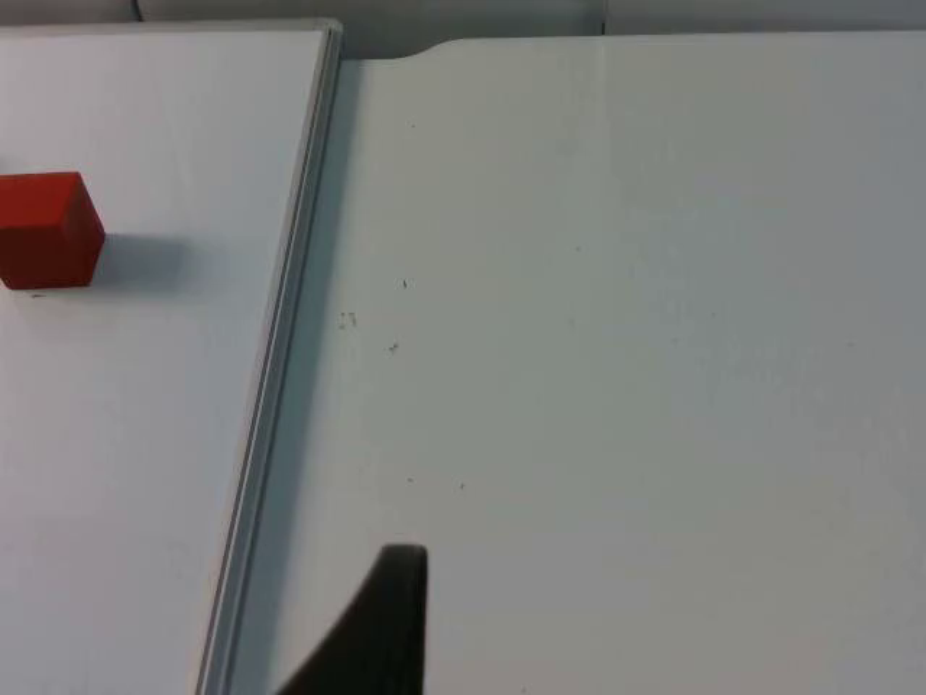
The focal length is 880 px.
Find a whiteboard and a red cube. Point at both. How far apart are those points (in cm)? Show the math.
Whiteboard: pixel (133, 375), depth: about 49.9 cm
Red cube: pixel (52, 235), depth: about 51.0 cm
Gap across the image: about 9.5 cm
Depth gap = 51.0 - 49.9 = 1.1 cm
Distance = sqrt(gap across the image^2 + depth gap^2) = sqrt(9.5^2 + 1.1^2) = 9.6 cm
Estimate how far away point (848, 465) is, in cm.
44.6
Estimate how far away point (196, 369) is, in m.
0.499
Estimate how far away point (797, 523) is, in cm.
42.7
